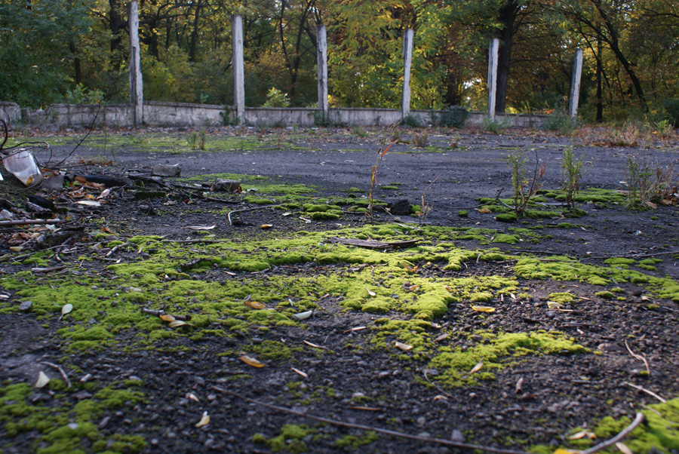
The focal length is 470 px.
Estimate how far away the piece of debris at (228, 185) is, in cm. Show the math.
Opposite edges: (213, 185), (239, 185)
True size ≈ 24.0 cm
Size in pixels = 239 - 213 = 26 px
Depth = focal length * true size / size in pixels = 470 * 24.0 / 26 = 433.8 cm
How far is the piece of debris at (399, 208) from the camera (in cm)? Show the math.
Opposite edges: (387, 206), (411, 206)
True size ≈ 18.1 cm
Size in pixels = 411 - 387 = 24 px
Depth = focal length * true size / size in pixels = 470 * 18.1 / 24 = 354.5 cm
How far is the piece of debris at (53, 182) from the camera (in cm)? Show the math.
Opposite edges: (42, 182), (63, 182)
True size ≈ 16.6 cm
Size in pixels = 63 - 42 = 21 px
Depth = focal length * true size / size in pixels = 470 * 16.6 / 21 = 371.5 cm
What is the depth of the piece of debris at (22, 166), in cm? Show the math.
Opposite edges: (16, 152), (32, 186)
True size ≈ 27.8 cm
Size in pixels = sqrt((32 - 16)^2 + (186 - 152)^2) = 38 px
Depth = focal length * true size / size in pixels = 470 * 27.8 / 38 = 343.8 cm
